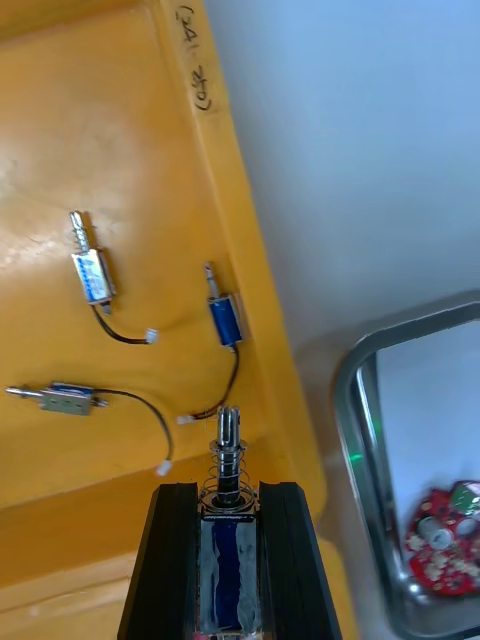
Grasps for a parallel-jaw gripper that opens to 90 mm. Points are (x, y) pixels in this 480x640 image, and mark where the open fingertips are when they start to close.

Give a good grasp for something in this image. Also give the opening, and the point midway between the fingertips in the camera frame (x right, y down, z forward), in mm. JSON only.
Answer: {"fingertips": [[65, 270], [125, 254]], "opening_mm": 37, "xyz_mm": [-80, -28, 232]}

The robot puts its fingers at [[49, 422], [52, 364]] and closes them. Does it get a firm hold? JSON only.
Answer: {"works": true}

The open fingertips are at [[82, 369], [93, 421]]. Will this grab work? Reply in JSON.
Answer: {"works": true}

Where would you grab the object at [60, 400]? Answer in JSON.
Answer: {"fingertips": [[63, 421], [66, 368]]}

